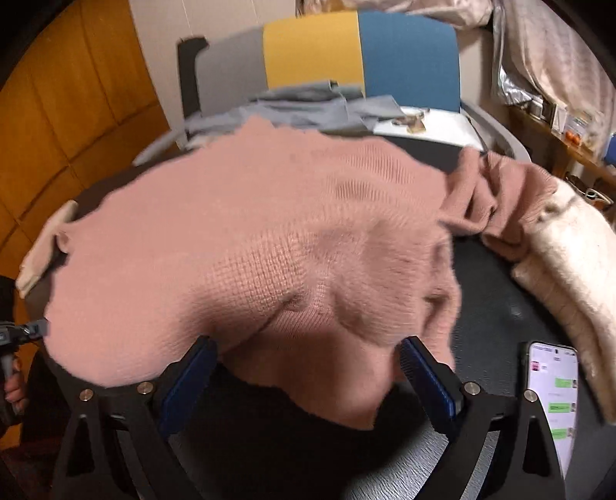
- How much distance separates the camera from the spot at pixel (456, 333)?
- 13.7 cm.
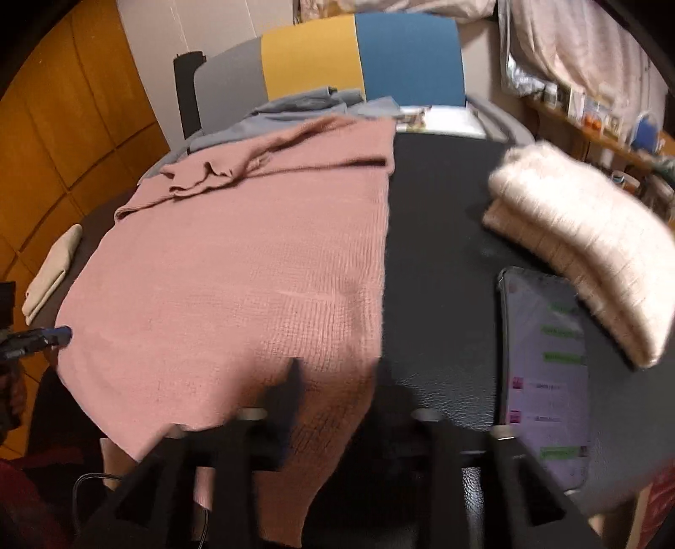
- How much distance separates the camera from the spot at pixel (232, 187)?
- 31.5 cm.
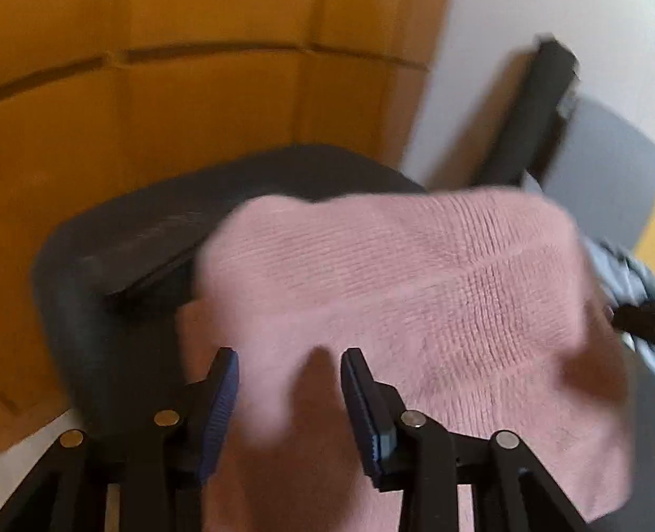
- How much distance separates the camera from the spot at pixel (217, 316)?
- 14.0 cm.
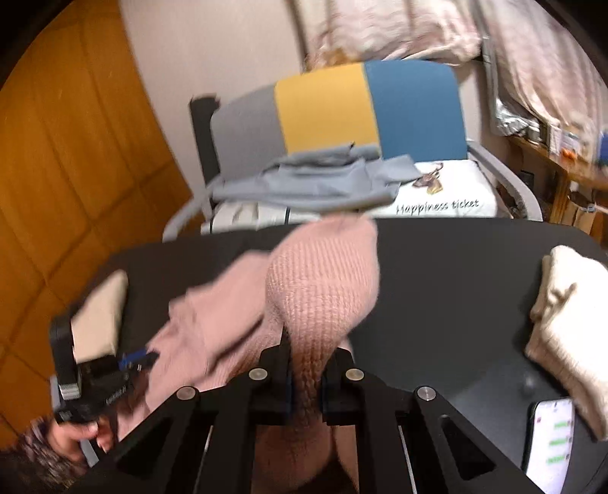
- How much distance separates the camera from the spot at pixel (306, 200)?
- 74.5 cm.
